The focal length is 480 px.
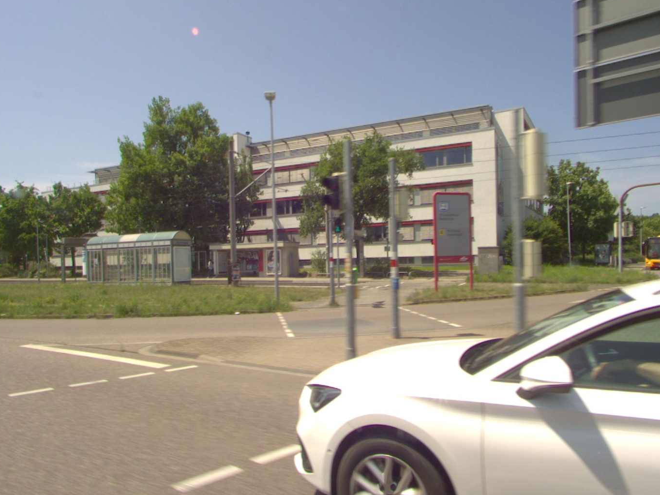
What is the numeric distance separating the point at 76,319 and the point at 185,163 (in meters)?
27.4

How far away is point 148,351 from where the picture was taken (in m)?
8.71

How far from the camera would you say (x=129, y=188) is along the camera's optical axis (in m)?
40.4

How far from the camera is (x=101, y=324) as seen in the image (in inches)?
525

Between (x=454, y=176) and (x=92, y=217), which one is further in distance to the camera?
(x=92, y=217)

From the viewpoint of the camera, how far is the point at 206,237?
4338cm

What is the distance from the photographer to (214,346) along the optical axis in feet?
29.1

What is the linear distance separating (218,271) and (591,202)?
32.9m

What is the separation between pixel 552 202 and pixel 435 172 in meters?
11.0

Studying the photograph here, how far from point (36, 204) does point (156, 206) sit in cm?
1530

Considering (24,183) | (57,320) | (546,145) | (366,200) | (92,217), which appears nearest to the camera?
(546,145)

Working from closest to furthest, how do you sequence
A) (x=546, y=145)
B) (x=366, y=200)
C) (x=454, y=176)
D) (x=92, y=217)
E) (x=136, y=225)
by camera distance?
1. (x=546, y=145)
2. (x=366, y=200)
3. (x=454, y=176)
4. (x=136, y=225)
5. (x=92, y=217)

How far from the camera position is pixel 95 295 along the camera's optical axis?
20.6m

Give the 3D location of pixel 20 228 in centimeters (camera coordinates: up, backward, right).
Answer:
(204, -5262, -3511)

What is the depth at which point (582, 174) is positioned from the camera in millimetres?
53958

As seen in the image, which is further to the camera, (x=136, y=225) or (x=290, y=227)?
(x=290, y=227)

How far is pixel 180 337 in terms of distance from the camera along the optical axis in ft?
34.3

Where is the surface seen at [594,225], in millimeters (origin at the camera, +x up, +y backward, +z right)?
(1804, -42531, 23105)

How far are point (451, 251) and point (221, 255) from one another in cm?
2562

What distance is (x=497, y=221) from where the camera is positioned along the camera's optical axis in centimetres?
4170

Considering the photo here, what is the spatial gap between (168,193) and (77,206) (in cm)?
1454

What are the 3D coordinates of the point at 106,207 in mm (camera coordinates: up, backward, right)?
(4123, -50938, -24370)

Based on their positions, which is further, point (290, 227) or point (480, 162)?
point (290, 227)
